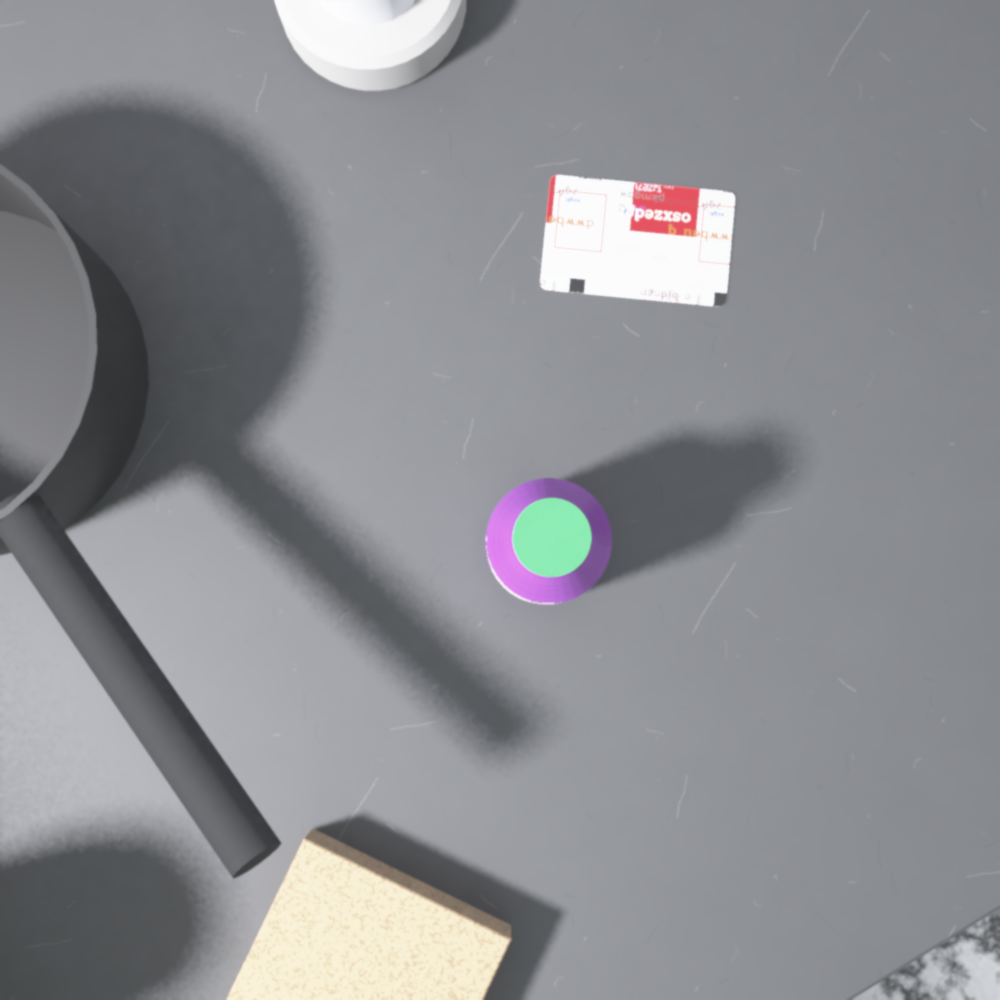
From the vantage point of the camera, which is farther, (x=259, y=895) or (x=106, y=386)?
(x=259, y=895)

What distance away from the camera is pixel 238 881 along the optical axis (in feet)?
2.119

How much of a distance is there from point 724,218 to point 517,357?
0.380 ft

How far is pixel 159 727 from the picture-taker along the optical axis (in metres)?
0.537

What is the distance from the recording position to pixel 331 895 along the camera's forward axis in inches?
24.31

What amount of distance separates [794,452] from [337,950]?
300 millimetres

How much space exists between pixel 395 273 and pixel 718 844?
11.77 inches

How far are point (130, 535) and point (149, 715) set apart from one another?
0.458 ft

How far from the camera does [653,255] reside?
0.665 metres

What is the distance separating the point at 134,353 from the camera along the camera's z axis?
2.081 ft

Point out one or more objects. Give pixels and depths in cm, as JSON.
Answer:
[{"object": "bottle", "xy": [548, 541], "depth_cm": 55.3}]

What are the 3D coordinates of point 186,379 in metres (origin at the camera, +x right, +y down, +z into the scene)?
(-0.144, -0.055, 0.662)

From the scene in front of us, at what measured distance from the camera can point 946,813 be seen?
0.648 m

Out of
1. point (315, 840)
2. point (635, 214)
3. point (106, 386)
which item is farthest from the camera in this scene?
point (635, 214)

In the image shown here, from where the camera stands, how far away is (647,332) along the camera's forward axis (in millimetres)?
664

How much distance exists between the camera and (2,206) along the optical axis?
654mm

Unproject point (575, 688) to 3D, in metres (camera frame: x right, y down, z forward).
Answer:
(0.034, 0.085, 0.652)

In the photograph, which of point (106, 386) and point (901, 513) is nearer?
point (106, 386)
